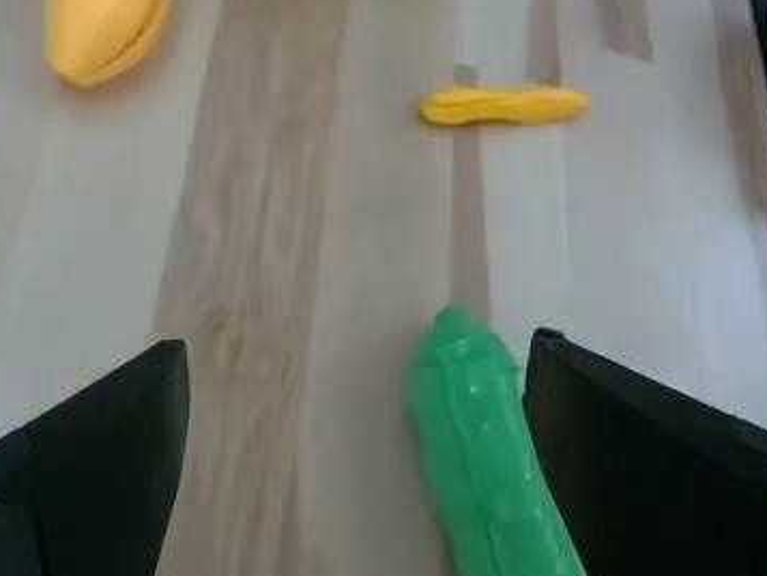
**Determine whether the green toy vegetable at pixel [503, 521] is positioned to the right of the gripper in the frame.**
Yes

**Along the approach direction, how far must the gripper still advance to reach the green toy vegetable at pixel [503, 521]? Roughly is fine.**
Approximately 0.04 metres.

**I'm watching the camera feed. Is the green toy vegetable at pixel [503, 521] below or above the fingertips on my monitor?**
Below.

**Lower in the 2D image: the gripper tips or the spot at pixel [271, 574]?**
The spot at pixel [271, 574].

